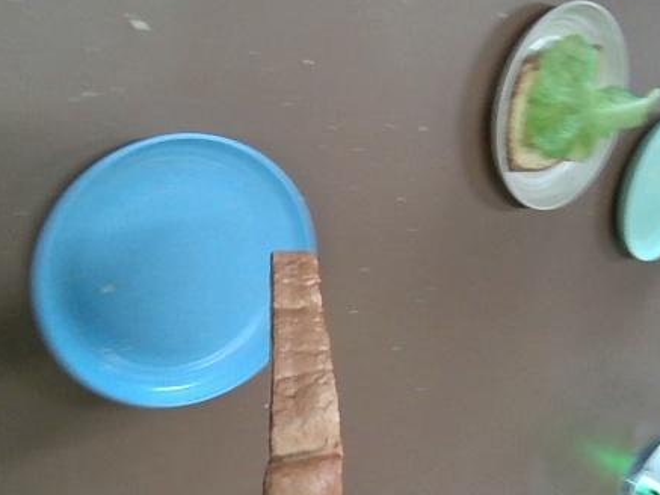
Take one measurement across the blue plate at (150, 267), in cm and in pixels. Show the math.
True size ≈ 19.4 cm
Edges: (111, 397), (222, 137)
Size in pixels = √((222 − 111)² + (397 − 137)²) = 283 px
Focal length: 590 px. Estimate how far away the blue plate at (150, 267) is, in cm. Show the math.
Distance from the camera = focal length × true size ÷ size in pixels = 590 × 19.4 ÷ 283 = 40.4 cm
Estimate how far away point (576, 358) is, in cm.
83.5
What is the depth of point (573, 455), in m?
0.947
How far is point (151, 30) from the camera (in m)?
0.358
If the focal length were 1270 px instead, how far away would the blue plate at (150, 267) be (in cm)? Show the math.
Distance from the camera = focal length × true size ÷ size in pixels = 1270 × 19.4 ÷ 283 = 87.1 cm
